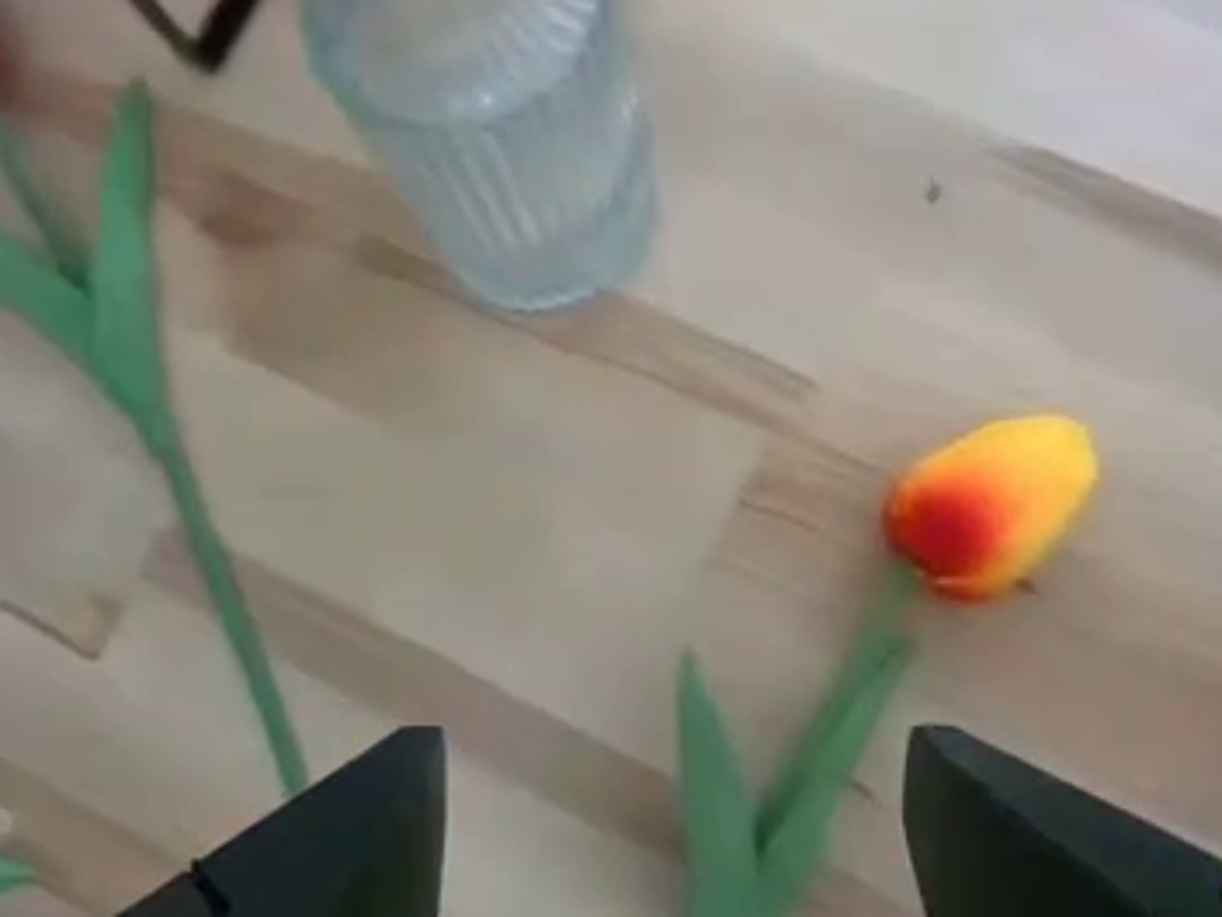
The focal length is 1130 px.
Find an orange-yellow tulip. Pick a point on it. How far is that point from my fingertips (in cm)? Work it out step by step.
Where the fingertips would meet: at (703, 782), depth ≈ 10.9 cm
Orange-yellow tulip: at (994, 498), depth ≈ 24.1 cm
Forward = object depth − fingertip depth = 24.1 − 10.9 = 13.2 cm
Right of the fingertips ≈ 7.5 cm
Down from the fingertips ≈ -3.8 cm
Straight-line distance = √(forward² + right² + down²) = √(13.2² + 7.5² + (-3.8)²) = 15.7 cm
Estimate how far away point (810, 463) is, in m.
0.264
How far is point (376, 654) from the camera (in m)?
0.278
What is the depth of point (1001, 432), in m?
0.245
